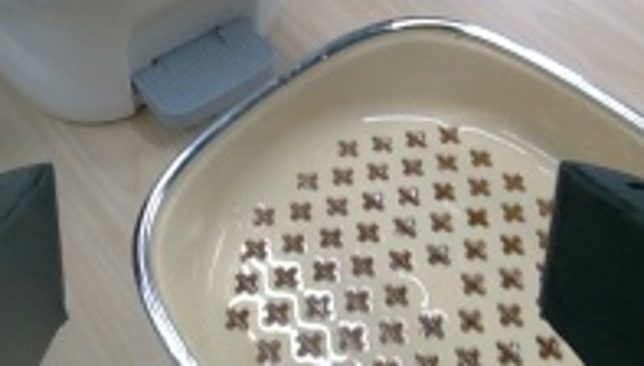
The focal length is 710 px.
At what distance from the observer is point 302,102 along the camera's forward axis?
22.1 cm

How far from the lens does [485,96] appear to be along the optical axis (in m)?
0.234

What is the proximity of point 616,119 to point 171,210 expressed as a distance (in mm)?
130

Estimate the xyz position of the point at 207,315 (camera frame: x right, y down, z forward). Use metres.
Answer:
(-0.032, 0.036, 0.193)

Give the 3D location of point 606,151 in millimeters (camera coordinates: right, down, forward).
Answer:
(83, -9, 221)

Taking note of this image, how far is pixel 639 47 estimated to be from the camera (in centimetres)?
41.4

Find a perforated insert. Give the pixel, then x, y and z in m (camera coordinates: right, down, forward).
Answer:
(433, 263), at (0.031, 0.023, 0.213)

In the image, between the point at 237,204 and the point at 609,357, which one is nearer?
the point at 609,357

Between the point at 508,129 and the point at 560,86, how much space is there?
22mm

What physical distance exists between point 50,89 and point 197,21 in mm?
79

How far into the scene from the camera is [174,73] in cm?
34.2

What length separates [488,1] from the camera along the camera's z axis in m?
0.428

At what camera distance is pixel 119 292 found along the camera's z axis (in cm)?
30.8

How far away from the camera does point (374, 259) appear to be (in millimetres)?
211

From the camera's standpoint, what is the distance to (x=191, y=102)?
33.2cm

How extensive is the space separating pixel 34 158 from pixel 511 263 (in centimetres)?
24.0

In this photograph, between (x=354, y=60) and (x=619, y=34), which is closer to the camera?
(x=354, y=60)
